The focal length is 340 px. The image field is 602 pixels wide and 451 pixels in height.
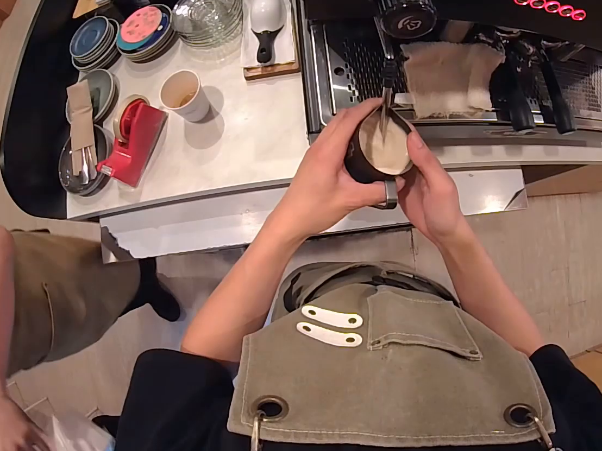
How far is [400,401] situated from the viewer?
216 millimetres

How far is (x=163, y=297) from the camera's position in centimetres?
153.6

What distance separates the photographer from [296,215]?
33.5 centimetres

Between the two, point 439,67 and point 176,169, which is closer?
point 439,67

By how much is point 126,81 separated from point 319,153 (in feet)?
1.931

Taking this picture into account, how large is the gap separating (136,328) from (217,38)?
1.380 meters

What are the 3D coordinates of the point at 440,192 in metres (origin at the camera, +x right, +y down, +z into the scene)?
(0.138, -0.034, 0.312)

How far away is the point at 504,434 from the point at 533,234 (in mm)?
1633

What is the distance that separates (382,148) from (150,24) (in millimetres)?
610

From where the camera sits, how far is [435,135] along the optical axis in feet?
1.850

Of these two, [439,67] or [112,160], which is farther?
[112,160]

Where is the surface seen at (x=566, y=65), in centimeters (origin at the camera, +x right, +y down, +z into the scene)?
(50.3, -32.9, 44.2)

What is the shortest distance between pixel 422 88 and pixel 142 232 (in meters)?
0.621

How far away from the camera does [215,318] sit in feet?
1.221

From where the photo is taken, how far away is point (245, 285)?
35.7cm

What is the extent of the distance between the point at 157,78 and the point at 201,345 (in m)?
0.574

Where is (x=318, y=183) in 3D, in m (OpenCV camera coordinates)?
(0.017, -0.041, 0.322)

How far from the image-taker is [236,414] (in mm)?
207

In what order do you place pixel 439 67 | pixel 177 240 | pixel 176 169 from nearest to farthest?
pixel 439 67, pixel 176 169, pixel 177 240

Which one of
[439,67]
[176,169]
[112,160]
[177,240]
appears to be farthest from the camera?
[177,240]

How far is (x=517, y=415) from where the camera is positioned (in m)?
0.181

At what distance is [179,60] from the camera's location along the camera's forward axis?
2.071 ft
